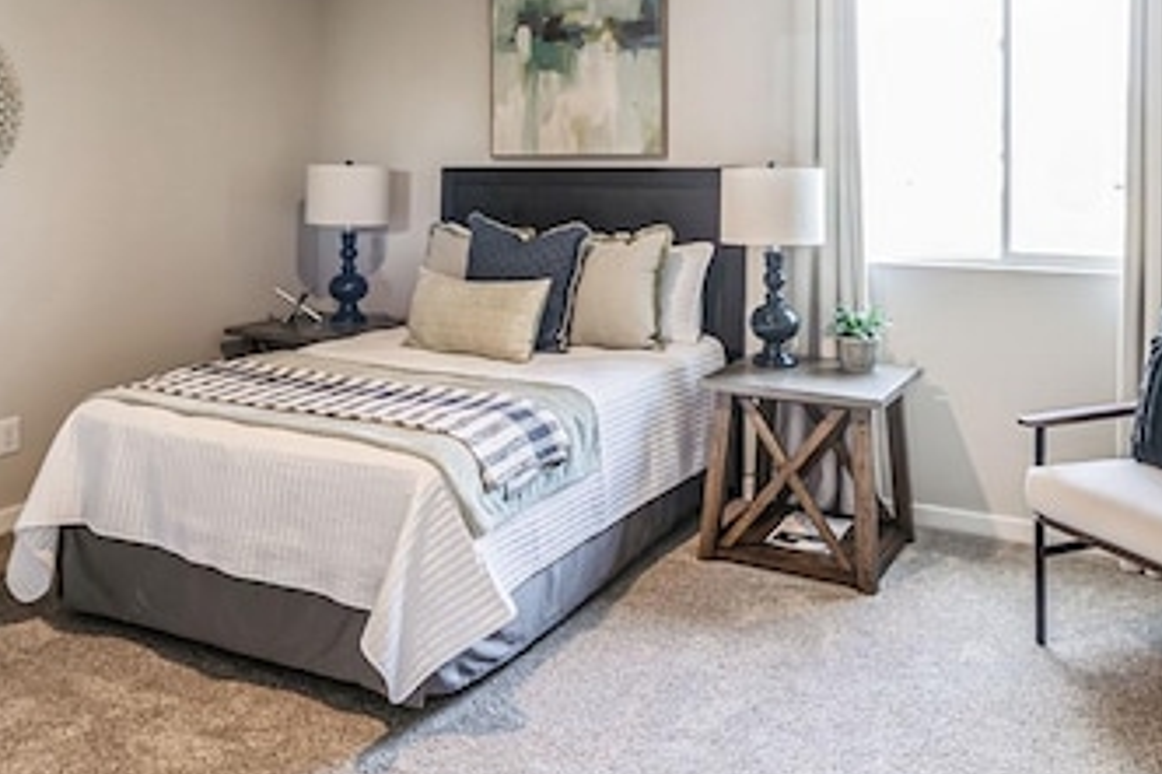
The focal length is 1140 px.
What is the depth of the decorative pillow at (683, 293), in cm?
416.4
